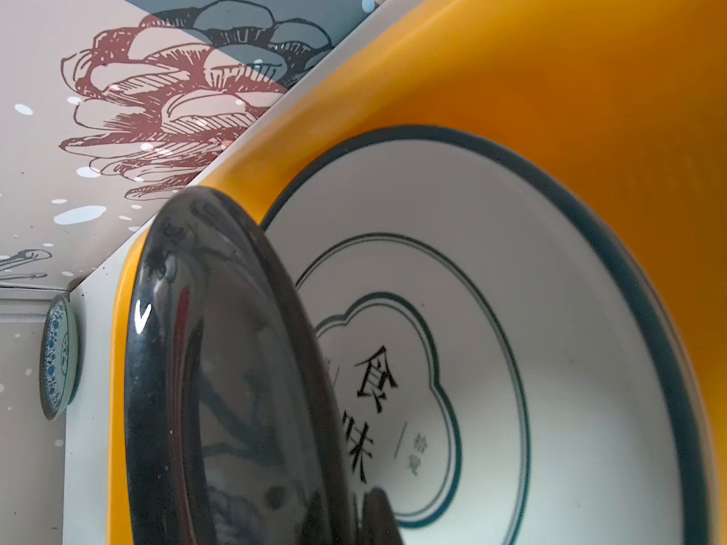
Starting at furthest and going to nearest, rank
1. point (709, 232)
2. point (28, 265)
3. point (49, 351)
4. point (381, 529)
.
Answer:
point (49, 351), point (28, 265), point (709, 232), point (381, 529)

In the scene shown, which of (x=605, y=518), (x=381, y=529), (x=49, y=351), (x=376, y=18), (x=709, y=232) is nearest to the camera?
(x=381, y=529)

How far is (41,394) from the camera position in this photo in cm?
62.4

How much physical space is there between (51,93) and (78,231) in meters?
0.23

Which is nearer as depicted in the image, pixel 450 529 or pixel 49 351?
pixel 450 529

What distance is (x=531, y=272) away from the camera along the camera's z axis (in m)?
0.12

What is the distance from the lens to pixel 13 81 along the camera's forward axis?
0.913 feet

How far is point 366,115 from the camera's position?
0.15m

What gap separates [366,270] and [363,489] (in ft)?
0.24

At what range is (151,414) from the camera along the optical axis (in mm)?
165

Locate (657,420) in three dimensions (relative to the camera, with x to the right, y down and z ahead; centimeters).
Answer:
(6.1, 2.9, 9.8)

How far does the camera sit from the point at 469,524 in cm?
13.8

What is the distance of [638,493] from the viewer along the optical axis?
4.00 inches

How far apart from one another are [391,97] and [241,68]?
7.26 inches

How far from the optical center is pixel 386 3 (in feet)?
0.79

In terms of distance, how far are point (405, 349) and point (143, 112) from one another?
0.901ft

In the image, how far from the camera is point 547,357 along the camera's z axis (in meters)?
0.12

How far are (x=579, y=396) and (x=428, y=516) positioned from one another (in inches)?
2.56

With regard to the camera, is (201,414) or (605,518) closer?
(605,518)

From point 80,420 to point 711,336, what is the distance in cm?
62.0

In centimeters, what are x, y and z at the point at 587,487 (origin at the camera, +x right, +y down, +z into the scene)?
(5.3, 4.7, 11.2)

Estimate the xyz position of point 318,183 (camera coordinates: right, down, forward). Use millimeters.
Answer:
(-18, -34, 181)

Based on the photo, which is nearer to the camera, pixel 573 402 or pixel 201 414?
pixel 573 402
